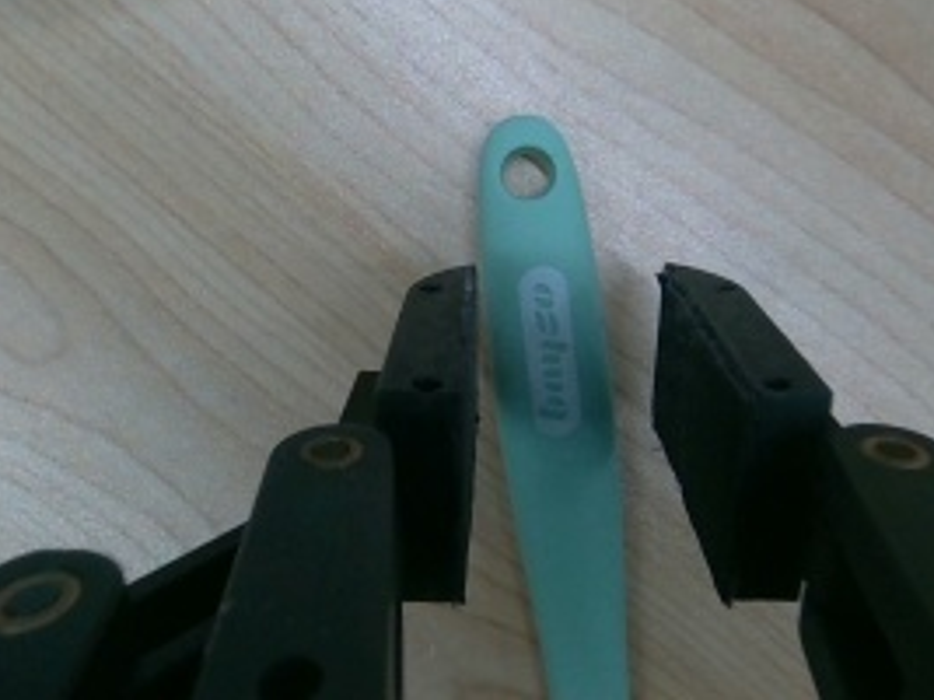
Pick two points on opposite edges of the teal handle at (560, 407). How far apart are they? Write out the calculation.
Real size ≈ 1.4 cm
Endpoints: (497, 415), (612, 402)
Size in pixels = √((612 - 497)² + (415 - 402)²) = 116 px
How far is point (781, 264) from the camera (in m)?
0.12
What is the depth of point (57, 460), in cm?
11.5
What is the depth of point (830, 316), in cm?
12.0
